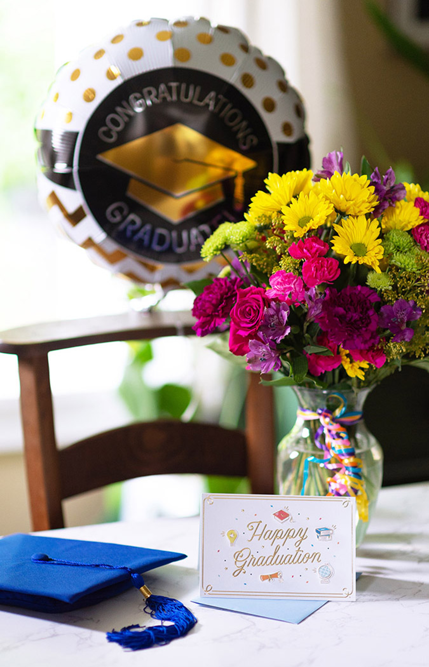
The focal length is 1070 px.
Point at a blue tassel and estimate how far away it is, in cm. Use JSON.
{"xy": [156, 612], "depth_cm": 125.7}
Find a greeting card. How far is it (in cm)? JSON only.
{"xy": [277, 547], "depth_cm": 127.5}
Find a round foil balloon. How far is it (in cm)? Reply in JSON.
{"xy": [164, 143], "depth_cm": 157.4}
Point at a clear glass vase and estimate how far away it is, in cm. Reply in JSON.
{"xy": [310, 455], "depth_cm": 140.0}
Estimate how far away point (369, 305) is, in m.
1.248
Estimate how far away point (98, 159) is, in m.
1.569
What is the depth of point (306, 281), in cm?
124.6
